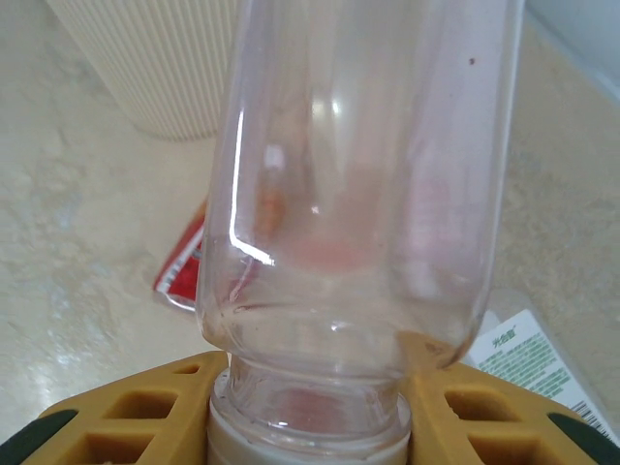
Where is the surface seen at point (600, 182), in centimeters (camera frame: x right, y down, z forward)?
(26.3, -4.3, 34.0)

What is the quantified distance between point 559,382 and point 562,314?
3.02 inches

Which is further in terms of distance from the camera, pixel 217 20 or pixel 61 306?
pixel 61 306

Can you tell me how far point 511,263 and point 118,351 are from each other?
0.30 m

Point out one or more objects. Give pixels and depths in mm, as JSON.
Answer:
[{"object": "bin", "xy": [165, 69], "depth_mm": 243}, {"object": "white barcode label", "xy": [531, 366], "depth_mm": 237}]

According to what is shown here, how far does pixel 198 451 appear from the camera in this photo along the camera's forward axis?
6.4 cm

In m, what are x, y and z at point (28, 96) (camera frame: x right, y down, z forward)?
(-0.245, -0.117, 0.332)

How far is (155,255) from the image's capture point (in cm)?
28.8

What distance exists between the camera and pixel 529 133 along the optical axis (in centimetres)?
35.5

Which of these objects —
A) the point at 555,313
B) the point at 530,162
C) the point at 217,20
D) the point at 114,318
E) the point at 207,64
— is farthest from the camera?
the point at 530,162

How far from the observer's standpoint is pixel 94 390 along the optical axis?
0.231 ft

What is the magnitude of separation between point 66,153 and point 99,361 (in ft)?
0.57

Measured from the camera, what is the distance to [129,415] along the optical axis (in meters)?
0.07

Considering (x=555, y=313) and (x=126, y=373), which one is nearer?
(x=126, y=373)

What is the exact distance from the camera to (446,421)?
0.06m

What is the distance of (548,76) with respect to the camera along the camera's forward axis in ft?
1.26

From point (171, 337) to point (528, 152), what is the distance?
1.118 feet

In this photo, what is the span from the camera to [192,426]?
2.41 inches
